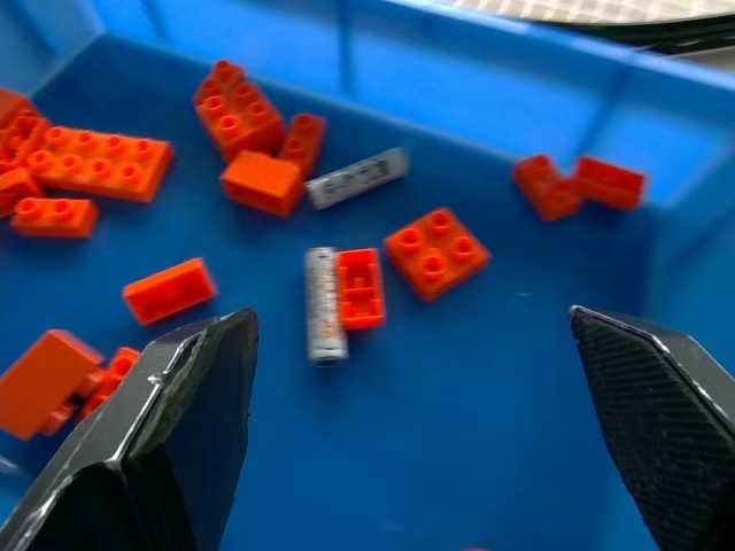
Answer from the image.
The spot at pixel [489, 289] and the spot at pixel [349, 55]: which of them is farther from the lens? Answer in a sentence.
Of the spot at pixel [489, 289] and the spot at pixel [349, 55], the more remote from the camera is the spot at pixel [349, 55].

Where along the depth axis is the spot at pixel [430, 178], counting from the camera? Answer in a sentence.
The estimated depth of the spot at pixel [430, 178] from the camera is 21.1 centimeters.

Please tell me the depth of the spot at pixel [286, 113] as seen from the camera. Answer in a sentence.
The distance from the camera to the spot at pixel [286, 113] is 23.4 centimeters.

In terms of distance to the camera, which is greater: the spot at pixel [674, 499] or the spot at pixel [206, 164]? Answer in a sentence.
Of the spot at pixel [674, 499] and the spot at pixel [206, 164], the one sitting further away is the spot at pixel [206, 164].

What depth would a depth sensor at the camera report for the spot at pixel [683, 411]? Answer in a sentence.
The camera is separated from the spot at pixel [683, 411] by 6.3 centimeters.

